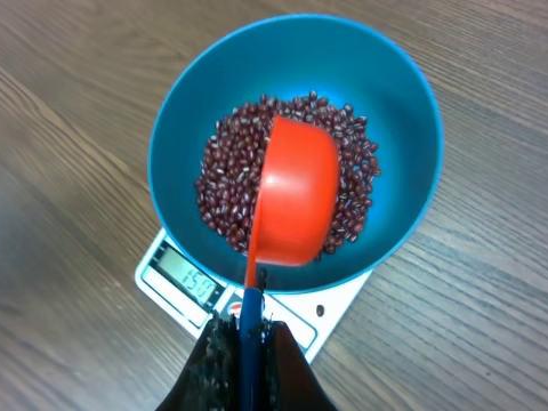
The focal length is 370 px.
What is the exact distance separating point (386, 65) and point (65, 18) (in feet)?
1.24

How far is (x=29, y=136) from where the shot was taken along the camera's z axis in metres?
0.38

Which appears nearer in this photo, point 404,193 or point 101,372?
point 404,193

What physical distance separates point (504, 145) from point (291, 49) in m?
0.18

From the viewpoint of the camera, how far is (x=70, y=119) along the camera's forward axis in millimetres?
372

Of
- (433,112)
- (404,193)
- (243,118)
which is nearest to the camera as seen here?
(433,112)

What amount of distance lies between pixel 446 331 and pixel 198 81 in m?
0.24

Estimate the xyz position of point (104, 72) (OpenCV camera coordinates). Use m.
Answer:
(-0.177, -0.139, 0.378)

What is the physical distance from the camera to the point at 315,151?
0.454ft

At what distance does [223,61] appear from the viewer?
0.798 feet

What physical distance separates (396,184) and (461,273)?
9.0cm

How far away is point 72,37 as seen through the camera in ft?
1.31

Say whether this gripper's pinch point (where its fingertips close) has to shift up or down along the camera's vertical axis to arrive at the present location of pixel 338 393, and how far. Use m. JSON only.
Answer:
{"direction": "down", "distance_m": 0.100}

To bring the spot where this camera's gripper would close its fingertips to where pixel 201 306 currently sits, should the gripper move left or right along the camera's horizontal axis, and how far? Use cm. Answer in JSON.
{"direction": "left", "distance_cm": 5.2}

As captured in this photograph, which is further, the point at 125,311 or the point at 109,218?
the point at 109,218

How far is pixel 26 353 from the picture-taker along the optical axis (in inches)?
12.60

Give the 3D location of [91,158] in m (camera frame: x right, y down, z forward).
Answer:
(-0.178, -0.046, 0.355)

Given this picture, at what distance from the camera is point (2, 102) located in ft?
1.30

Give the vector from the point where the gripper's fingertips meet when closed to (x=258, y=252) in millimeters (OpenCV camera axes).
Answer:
(-2, -17, 44)

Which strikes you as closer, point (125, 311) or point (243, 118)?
point (243, 118)

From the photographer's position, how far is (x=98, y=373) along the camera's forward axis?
303 millimetres

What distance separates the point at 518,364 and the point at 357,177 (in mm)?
164

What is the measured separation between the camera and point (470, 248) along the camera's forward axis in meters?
0.27

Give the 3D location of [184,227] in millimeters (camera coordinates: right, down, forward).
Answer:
(-56, 14, 229)

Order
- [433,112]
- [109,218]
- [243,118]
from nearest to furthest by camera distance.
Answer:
1. [433,112]
2. [243,118]
3. [109,218]

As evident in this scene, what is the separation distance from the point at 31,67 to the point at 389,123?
392 millimetres

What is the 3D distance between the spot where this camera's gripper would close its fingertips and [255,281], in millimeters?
17
